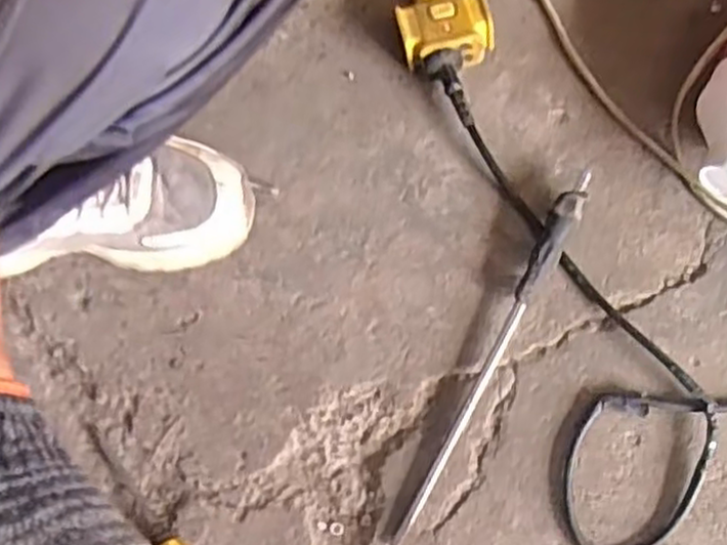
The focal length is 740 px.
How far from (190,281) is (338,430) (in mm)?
174

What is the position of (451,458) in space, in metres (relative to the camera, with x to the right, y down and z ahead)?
(0.068, 0.145, 0.567)

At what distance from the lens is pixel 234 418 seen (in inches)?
24.20

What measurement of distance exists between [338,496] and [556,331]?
21.8 centimetres

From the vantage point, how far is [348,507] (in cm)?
58.1

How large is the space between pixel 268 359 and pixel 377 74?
0.26 meters

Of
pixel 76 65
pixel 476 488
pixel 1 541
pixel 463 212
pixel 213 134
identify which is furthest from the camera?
pixel 213 134

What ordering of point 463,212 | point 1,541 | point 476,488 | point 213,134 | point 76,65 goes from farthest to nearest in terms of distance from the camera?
point 213,134 → point 463,212 → point 476,488 → point 76,65 → point 1,541

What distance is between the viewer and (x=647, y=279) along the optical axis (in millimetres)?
579

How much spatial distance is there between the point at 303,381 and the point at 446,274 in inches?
5.70

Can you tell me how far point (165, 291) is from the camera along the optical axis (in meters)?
0.65

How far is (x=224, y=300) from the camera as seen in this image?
638 mm

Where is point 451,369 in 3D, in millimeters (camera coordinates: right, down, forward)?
(71, 78, 590)

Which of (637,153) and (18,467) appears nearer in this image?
(18,467)

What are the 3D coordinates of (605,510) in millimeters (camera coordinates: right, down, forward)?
(184, 181, 531)

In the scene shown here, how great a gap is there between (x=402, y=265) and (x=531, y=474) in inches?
7.83

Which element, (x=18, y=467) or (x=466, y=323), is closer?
(x=18, y=467)

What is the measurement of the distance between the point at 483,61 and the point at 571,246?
17.6cm

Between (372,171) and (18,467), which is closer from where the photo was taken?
(18,467)

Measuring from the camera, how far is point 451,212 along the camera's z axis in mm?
623

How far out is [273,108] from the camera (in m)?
0.68

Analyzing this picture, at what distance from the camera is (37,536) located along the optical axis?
205 millimetres

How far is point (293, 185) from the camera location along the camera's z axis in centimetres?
65.9
